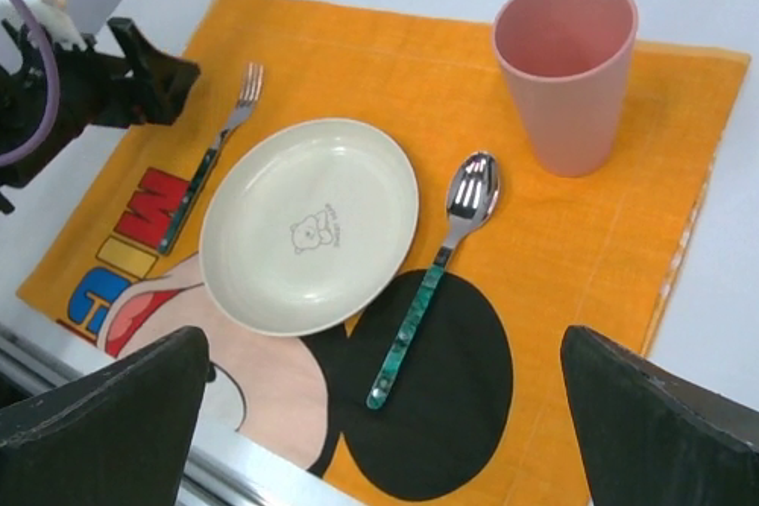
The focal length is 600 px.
In a straight line, how far is the plate at pixel 311,219 from the fingertips?
Answer: 377 mm
Sideways move to line up with the placemat at pixel 469,456, please.
Answer: right 52 mm
How far is the spoon at pixel 474,190 from the end effector fingertips?
Answer: 323 mm
Looking at the image, how far left or right of the fingertips is the cup at pixel 565,31?
Answer: right 120 mm
How much more forward travel do the fingers need to be level with the cup at pixel 565,31?
Answer: 298 mm
